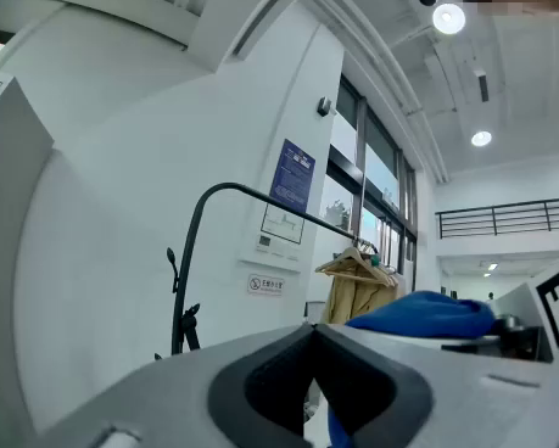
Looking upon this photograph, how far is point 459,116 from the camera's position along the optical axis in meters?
2.63

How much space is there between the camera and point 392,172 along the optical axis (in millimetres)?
3258

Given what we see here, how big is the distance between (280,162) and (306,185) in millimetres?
241

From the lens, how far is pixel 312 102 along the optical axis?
1435mm

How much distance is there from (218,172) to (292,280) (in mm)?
787

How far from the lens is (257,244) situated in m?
1.03

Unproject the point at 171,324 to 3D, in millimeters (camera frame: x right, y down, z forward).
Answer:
(-528, 455, 759)

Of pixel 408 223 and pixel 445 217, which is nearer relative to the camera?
pixel 408 223

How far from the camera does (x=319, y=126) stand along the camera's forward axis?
4.730 ft

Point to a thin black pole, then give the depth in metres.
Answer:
(184, 283), 0.465 metres

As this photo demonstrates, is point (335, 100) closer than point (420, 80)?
Yes

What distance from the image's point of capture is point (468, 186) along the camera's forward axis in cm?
334.4

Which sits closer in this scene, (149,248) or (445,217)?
(149,248)

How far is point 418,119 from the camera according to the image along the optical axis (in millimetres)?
2835

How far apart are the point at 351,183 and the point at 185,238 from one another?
1.93 meters

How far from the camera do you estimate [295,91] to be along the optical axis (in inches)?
52.74

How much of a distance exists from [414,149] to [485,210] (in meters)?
2.48

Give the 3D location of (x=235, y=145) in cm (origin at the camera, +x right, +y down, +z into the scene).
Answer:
(-26.3, -45.6, 105.0)
